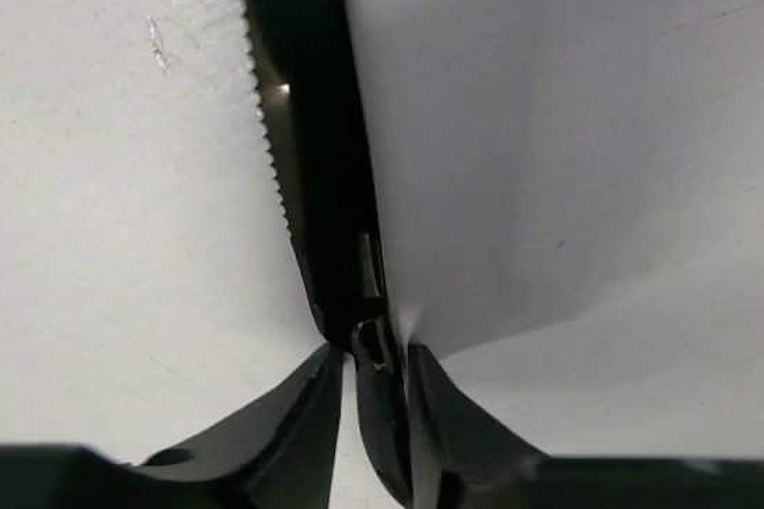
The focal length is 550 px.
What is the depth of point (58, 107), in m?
0.100
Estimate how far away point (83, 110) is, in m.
0.101
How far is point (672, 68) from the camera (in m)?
0.092
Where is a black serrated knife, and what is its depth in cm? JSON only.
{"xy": [310, 105], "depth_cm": 9.9}
